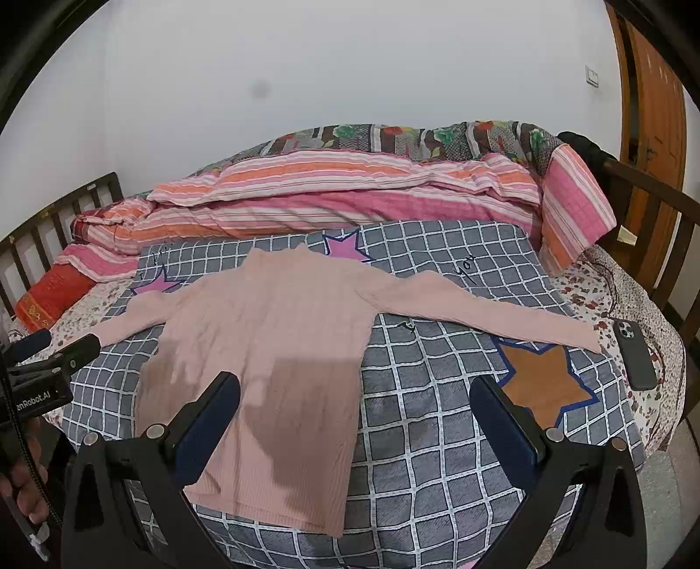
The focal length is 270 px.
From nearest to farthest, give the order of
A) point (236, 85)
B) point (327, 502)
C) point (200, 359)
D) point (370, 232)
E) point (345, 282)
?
point (327, 502) → point (200, 359) → point (345, 282) → point (370, 232) → point (236, 85)

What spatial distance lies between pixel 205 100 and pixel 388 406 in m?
1.070

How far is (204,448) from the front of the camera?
7.1cm

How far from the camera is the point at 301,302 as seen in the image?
0.441m

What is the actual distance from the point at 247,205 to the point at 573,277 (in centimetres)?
78.3

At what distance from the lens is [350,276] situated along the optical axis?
0.494m

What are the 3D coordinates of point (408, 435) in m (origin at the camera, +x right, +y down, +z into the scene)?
(0.055, 0.141, 0.251)

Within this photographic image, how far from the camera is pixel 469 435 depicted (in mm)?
243

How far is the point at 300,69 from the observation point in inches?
22.94

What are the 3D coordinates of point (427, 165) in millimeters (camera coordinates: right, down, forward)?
(180, -334, 601)

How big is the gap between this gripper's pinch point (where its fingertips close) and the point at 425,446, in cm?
17.6

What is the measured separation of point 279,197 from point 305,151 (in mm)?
147

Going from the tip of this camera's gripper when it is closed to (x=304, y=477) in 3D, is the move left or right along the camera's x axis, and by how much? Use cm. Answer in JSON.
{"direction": "left", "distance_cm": 5.2}

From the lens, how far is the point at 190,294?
474 millimetres

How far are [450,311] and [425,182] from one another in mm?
346

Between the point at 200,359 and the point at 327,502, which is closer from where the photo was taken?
the point at 327,502

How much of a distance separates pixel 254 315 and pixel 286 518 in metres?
0.306

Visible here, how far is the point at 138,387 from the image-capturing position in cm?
28.1

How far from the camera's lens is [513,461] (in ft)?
0.210

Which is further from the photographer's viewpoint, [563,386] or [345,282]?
[345,282]

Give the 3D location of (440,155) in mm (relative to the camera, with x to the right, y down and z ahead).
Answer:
(226, -379, 616)

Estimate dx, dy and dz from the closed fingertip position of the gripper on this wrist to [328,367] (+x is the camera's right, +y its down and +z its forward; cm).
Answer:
(-3.3, 4.4, 18.5)

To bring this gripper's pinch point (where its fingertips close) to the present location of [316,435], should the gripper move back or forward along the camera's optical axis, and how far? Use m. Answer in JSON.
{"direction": "forward", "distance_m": 0.124}

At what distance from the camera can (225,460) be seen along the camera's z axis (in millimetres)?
228

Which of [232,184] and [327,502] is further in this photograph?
[232,184]

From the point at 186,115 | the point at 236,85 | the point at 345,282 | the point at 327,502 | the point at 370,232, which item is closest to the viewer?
the point at 327,502

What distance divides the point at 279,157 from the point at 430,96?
0.462 metres
